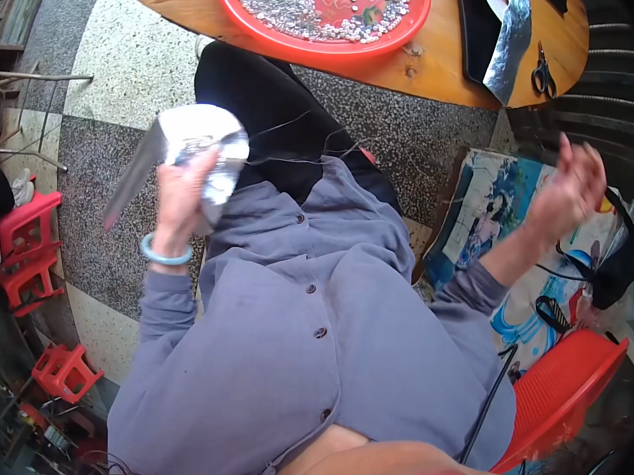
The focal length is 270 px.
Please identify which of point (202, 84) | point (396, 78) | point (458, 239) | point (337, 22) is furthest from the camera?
point (458, 239)

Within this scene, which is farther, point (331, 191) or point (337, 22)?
point (331, 191)

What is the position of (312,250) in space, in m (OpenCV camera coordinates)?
(-0.005, 0.017, 0.340)

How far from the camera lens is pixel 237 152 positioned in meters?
0.308

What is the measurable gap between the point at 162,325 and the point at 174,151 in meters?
0.229

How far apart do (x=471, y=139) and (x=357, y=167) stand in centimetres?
85.2

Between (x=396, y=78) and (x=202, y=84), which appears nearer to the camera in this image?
(x=396, y=78)

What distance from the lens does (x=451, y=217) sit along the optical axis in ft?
2.975

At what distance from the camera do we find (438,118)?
88.7 cm

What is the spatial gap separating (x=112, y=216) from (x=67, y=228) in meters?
1.302

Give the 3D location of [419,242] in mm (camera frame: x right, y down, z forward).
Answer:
(444, 23, 1076)

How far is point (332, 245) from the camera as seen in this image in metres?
0.338

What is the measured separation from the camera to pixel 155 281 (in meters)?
0.291

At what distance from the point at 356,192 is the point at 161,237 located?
0.250 metres

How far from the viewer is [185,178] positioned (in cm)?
27.1

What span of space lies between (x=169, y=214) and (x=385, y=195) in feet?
0.975

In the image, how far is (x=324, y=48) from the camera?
8.42 inches

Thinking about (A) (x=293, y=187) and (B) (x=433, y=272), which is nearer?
(A) (x=293, y=187)

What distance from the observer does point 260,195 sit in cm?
38.7

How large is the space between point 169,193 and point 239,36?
0.194 metres

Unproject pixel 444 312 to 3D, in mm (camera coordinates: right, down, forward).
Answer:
(187, 107, 339)

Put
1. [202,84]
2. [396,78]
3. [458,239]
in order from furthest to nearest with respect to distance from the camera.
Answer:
[458,239] > [202,84] > [396,78]

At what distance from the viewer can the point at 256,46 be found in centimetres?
21.6
